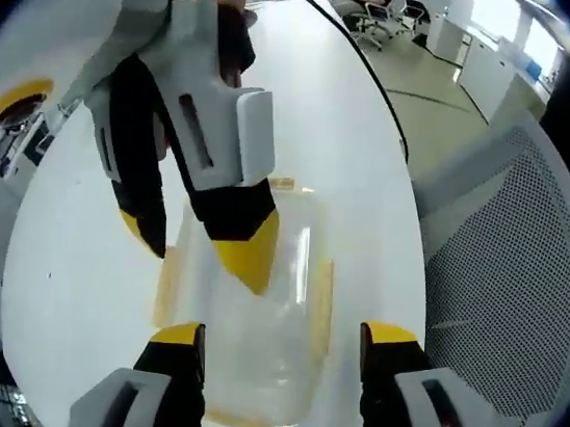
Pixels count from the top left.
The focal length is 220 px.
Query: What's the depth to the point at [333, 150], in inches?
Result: 10.9 inches.
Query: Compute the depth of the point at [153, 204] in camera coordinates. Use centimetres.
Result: 11.9 centimetres.
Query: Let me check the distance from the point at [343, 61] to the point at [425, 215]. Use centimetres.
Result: 38.4 centimetres.
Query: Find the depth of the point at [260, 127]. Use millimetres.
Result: 70 millimetres.
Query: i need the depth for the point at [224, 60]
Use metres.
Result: 0.055 metres.
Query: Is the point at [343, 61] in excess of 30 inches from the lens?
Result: Nope.
